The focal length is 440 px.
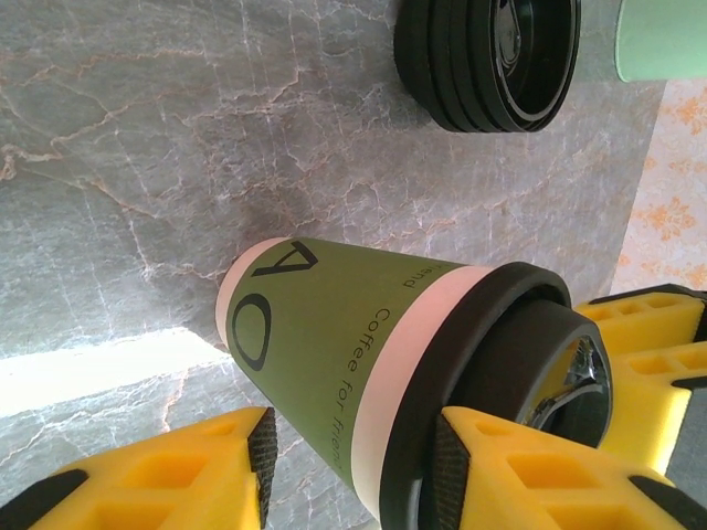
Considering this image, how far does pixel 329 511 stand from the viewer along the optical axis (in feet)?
0.901

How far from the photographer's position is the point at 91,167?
0.137 meters

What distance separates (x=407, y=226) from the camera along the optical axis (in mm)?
255

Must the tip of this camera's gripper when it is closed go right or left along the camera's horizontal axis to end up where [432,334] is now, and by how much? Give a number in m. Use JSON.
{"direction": "right", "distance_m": 0.018}

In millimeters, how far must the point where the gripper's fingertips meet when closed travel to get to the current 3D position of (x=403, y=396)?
13

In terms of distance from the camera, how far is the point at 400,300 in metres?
0.110

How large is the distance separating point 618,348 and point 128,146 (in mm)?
193

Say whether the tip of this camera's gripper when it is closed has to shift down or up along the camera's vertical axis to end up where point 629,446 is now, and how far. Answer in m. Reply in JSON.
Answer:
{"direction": "down", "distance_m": 0.020}

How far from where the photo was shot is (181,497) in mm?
57

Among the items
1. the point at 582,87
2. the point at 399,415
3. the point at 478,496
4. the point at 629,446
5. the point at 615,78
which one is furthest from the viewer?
the point at 615,78

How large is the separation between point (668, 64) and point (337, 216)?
374 mm

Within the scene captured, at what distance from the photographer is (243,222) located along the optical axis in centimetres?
18.0

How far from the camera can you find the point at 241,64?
0.532 feet

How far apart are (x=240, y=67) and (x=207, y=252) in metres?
0.071

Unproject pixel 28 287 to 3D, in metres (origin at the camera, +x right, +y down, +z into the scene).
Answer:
(-0.100, 0.007, 0.134)

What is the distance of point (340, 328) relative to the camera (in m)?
0.117

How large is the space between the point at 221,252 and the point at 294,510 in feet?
0.547

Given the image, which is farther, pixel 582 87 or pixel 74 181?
pixel 582 87

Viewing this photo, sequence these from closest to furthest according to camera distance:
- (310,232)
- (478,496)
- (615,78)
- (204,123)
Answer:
(478,496) < (204,123) < (310,232) < (615,78)

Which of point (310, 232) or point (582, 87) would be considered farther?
point (582, 87)

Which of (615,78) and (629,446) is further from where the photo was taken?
(615,78)

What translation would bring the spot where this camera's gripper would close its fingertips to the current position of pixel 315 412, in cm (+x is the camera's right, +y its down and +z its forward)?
(-1.0, 0.5, 2.5)

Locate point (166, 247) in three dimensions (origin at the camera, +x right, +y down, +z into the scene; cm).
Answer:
(-6.7, -0.7, 16.0)

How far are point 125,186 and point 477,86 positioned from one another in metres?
0.147

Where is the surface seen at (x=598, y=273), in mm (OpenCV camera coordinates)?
(313, 9, 539)

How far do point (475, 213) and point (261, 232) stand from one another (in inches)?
6.82

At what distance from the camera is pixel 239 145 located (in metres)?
0.170
